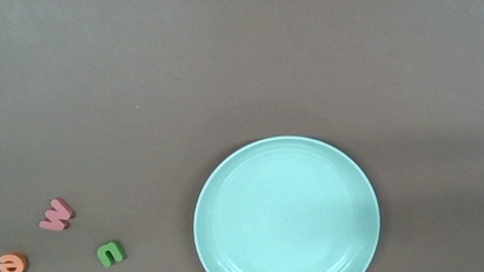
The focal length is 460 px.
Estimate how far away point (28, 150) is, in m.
0.477
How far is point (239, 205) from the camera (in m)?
0.500
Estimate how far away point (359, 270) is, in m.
0.503
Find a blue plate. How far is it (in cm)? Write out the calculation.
Pixel: (286, 216)
Edges: (194, 224), (378, 224)
Size in the image = 378 - 194 = 184 px
Real size: about 19.7 cm
Depth = focal length * real size / size in the image = 460 * 19.7 / 184 = 49.2 cm
